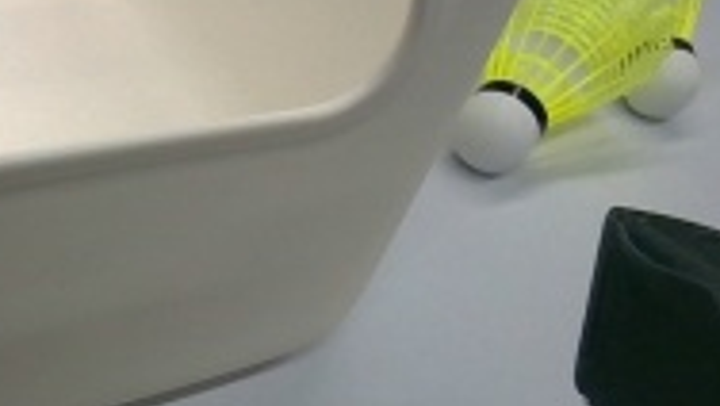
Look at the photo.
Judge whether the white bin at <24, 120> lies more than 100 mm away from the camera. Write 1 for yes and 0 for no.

1

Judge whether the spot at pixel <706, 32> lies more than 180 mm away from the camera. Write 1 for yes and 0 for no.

1

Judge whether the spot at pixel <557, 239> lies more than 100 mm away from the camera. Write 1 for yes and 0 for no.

1

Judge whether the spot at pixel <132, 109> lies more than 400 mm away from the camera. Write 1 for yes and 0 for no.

0

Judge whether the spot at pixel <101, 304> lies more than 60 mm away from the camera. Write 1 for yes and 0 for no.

1

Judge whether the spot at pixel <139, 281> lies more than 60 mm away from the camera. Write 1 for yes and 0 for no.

1

